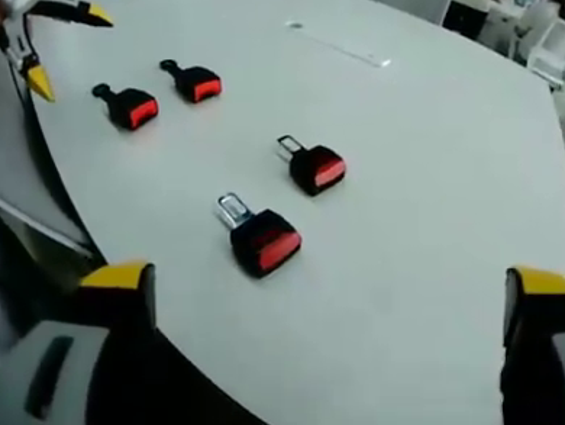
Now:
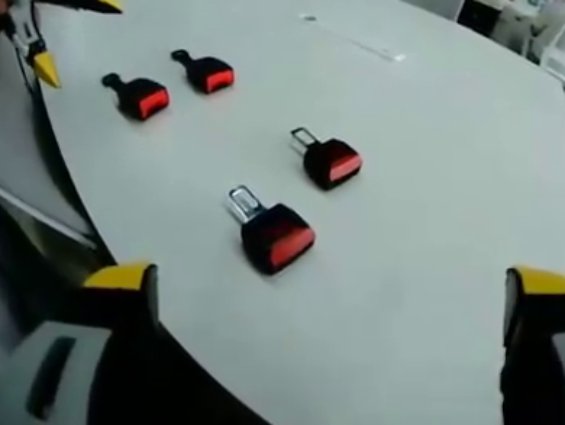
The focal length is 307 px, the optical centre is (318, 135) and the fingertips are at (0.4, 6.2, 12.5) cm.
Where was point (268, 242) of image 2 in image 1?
[257, 247]
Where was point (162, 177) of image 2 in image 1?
[154, 186]
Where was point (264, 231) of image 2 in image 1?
[253, 236]
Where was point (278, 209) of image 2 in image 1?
[266, 215]
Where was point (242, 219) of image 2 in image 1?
[231, 225]
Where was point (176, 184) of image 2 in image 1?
[166, 193]
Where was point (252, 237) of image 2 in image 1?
[241, 242]
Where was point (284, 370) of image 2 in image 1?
[276, 370]
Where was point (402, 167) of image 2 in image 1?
[387, 171]
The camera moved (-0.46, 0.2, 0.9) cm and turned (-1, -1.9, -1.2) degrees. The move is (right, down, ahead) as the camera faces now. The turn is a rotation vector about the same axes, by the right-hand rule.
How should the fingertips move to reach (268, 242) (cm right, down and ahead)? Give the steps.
In image 1: (257, 247)
Lens distortion: small
Without the rotation = (257, 247) rotated by (1, 1.9, 1.2) degrees = (266, 239)
Parallax in y = 239 - 242 = -3 px, too small to triangulate
Depth by eye ≈ 22.9 cm
Right of the camera ≈ -4.0 cm
Down from the camera ≈ 8.4 cm
From the fingertips = (right, down, depth) - fingertips = (-4.0, 8.4, 22.9) - (0.4, 6.2, 12.5) = (-4.4, 2.2, 10.4) cm
Would the fingertips close on that exact spot? no
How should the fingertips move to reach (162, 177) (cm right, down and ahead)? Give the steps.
In image 1: (154, 186)
Lens distortion: too large to triangulate
Depth by eye ≈ 28.5 cm
Right of the camera ≈ -16.1 cm
Down from the camera ≈ 4.3 cm
From the fingertips = (right, down, depth) - fingertips = (-16.1, 4.3, 28.5) - (0.4, 6.2, 12.5) = (-16.5, -1.9, 16.0) cm
Would the fingertips close on that exact spot? no
